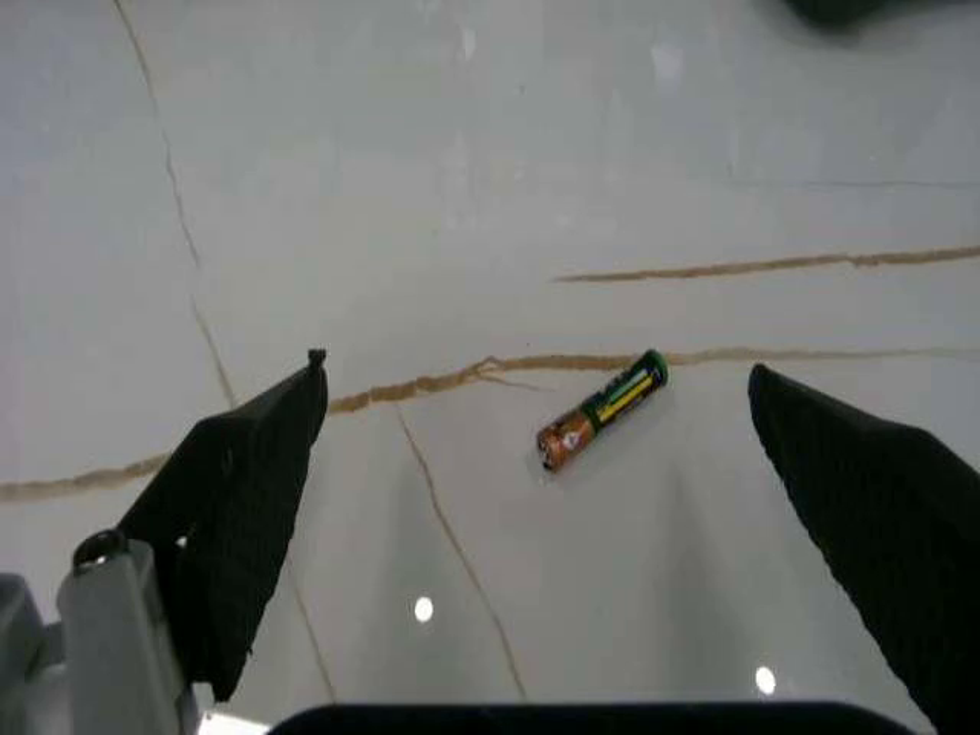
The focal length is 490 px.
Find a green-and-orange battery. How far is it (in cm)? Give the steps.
Location: (599, 411)
Edge pixels: (542, 455), (664, 358)
Size in pixels = √((664 - 542)² + (455 - 358)²) = 156 px
Real size ≈ 4.4 cm
Depth = focal length × real size / size in pixels = 490 × 4.4 / 156 = 13.8 cm
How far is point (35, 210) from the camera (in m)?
0.20
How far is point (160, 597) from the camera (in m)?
0.07
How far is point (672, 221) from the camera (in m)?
0.18
